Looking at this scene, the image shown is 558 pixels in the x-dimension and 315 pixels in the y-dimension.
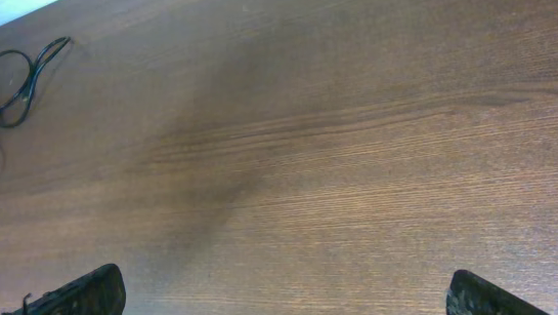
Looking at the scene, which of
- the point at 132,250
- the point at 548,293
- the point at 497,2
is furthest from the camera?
the point at 132,250

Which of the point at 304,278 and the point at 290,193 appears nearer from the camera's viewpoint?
the point at 304,278

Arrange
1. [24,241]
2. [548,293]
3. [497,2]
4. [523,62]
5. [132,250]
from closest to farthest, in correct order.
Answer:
1. [548,293]
2. [523,62]
3. [497,2]
4. [132,250]
5. [24,241]

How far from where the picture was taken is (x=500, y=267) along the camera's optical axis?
27.4 centimetres

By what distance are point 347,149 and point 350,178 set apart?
3.2 centimetres

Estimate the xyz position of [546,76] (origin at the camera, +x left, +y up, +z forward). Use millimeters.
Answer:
(-253, 77, 305)

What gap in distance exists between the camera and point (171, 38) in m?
0.534

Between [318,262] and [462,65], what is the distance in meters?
0.252

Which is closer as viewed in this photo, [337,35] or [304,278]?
[304,278]

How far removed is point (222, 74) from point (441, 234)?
1.110 feet

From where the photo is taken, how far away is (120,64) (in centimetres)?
56.5

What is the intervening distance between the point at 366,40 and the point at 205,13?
265 mm

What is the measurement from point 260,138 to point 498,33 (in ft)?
0.917

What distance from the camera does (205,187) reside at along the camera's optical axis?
1.373 feet

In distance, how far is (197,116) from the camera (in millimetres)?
460

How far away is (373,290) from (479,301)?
0.249 metres

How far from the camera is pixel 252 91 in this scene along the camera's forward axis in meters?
0.436

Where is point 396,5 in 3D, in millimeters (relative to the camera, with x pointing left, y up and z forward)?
(-141, 181, 393)

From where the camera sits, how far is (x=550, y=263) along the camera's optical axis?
0.261 m

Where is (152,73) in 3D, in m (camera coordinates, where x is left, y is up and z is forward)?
(0.198, 0.131, 0.526)

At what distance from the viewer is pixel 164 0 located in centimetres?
57.2

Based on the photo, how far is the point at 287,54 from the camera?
0.433m

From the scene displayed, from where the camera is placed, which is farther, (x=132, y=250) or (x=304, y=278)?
(x=132, y=250)
